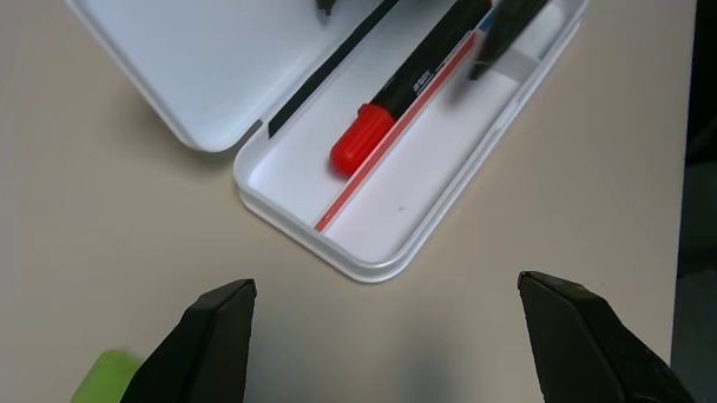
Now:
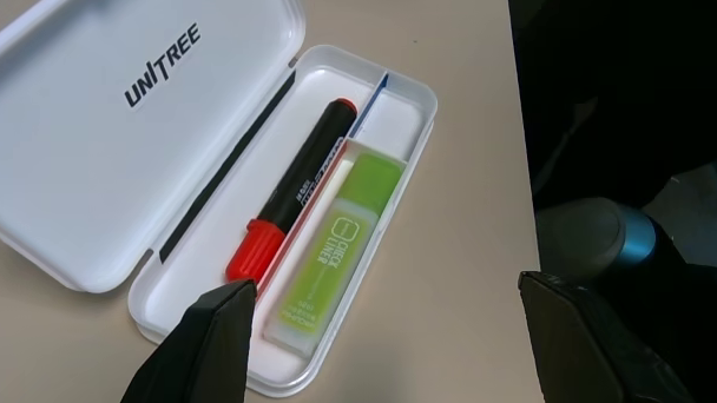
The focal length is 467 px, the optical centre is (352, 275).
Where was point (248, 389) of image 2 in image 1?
[336, 266]
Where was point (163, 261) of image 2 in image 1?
[272, 134]
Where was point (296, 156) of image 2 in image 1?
[418, 44]
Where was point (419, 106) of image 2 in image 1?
[563, 4]
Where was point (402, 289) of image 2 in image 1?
[512, 194]
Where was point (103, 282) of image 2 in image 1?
[215, 143]
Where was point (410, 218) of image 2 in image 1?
[534, 123]
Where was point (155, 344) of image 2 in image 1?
[255, 210]
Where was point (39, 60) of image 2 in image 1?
out of view
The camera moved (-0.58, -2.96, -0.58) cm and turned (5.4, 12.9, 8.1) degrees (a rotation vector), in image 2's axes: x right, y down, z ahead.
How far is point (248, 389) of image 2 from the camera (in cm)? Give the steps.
Match in image 1: (336, 266)
Lens distortion: small
With the camera's turn undone = (336, 266) rotated by (-5.4, -12.9, -8.1) degrees = (230, 321)
Shift in y = 321 - 389 = -68 px
Pixels from centre = 321 - 275 = 46 px
Depth = (focal length * move down - pixels from centre * move ahead) / shift = (467 * (-2.96) - 46 * (-0.58)) / (-68) = (-1382.32 - (-26.68)) / (-68) = -1355.64 / (-68) = 19.9 cm
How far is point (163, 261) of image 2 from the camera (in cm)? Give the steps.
Match in image 1: (272, 134)
Lens distortion: small
With the camera's turn undone = (272, 134) rotated by (-5.4, -12.9, -8.1) degrees = (144, 193)
Shift in y = 193 - 261 = -68 px
Pixels from centre = 193 - 275 = -82 px
Depth = (focal length * move down - pixels from centre * move ahead) / shift = (467 * (-2.96) - (-82) * (-0.58)) / (-68) = (-1382.32 - 47.56) / (-68) = -1429.88 / (-68) = 21.0 cm
